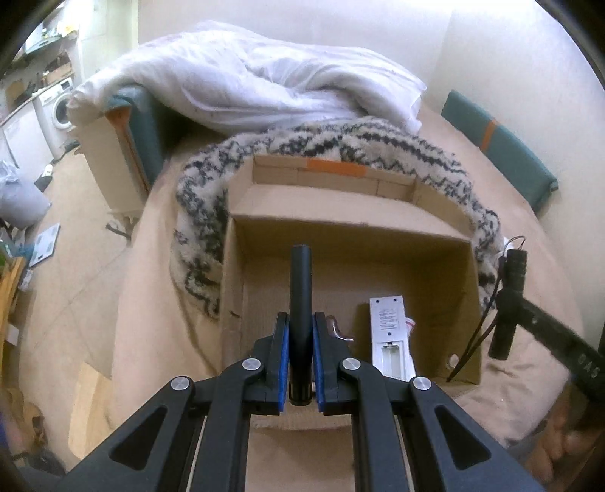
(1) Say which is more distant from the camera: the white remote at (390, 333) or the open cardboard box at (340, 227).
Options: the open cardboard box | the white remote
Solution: the white remote
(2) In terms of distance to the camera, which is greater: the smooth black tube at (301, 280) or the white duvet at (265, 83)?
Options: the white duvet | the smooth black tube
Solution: the white duvet
